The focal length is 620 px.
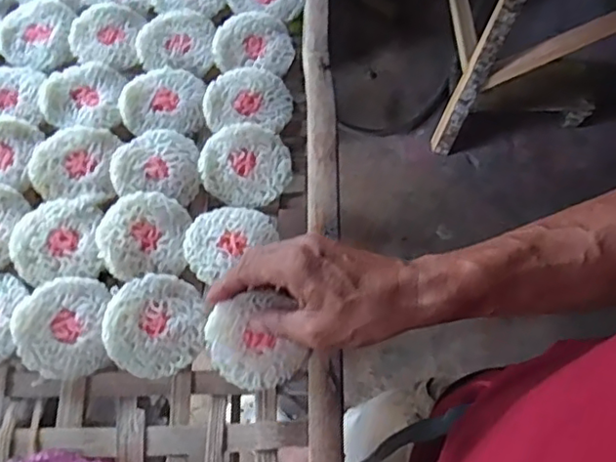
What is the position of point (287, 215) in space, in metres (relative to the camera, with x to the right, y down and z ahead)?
(-0.018, -0.013, 0.527)

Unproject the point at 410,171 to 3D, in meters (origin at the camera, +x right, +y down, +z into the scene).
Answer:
(0.258, -0.150, 1.554)

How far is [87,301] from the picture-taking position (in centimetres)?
47.4

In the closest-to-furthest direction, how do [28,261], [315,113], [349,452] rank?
[28,261]
[315,113]
[349,452]

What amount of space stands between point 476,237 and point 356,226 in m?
0.29

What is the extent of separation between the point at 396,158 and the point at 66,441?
4.059ft

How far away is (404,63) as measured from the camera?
1.69 m

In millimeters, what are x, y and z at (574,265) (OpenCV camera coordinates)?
(171, 22, 397)

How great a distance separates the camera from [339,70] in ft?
5.40

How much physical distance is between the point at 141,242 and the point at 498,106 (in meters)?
1.24

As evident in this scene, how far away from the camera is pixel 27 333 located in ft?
1.51

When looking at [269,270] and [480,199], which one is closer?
[269,270]

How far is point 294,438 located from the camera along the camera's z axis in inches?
17.99

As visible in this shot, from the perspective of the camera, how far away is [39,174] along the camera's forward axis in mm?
516

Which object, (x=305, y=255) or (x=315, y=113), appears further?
(x=315, y=113)

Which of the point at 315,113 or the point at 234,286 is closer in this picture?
the point at 234,286

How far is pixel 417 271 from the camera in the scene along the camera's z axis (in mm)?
409

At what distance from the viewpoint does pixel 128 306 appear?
1.551ft

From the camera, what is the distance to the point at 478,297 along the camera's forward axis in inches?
15.74

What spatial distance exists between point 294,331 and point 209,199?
16.6 centimetres

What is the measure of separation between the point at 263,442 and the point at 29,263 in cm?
22.9

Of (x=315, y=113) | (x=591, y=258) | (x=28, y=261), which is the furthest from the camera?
(x=315, y=113)

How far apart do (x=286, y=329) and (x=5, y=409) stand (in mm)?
220
